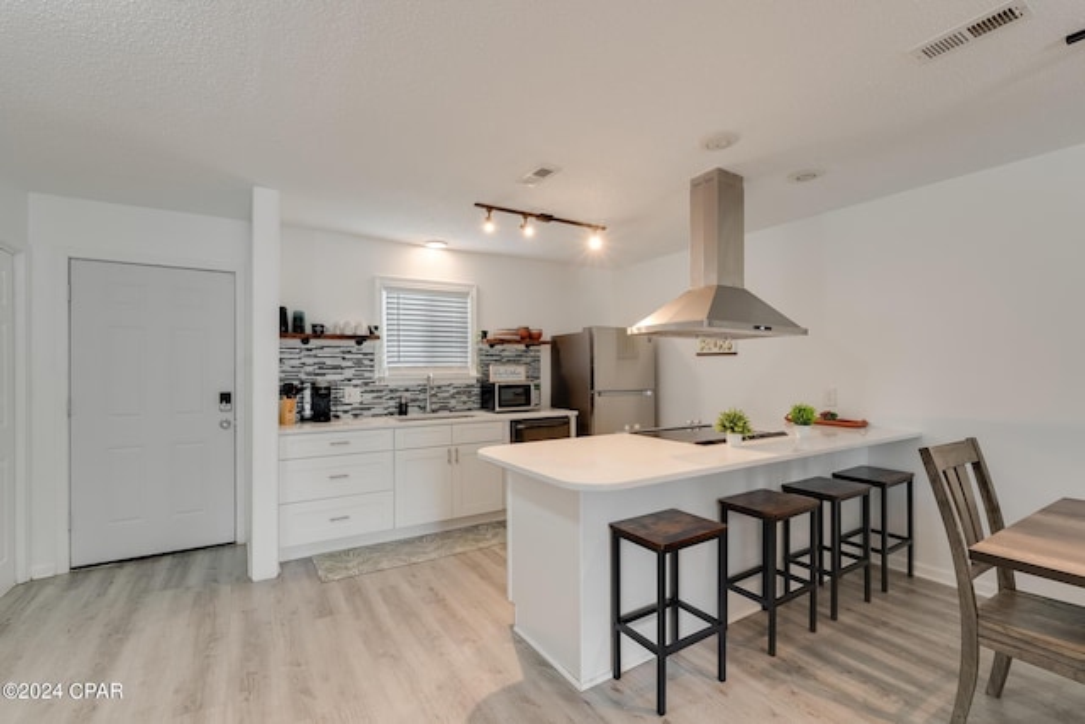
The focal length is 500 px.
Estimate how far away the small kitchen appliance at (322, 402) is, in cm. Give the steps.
Edge pixels: (321, 384), (321, 422)
Physical span ~ 29.6 cm
Apparent span = 422 - 384 = 38 px
Distance from the camera = focal length * physical span / apparent span = 500 * 29.6 / 38 = 389.5 cm
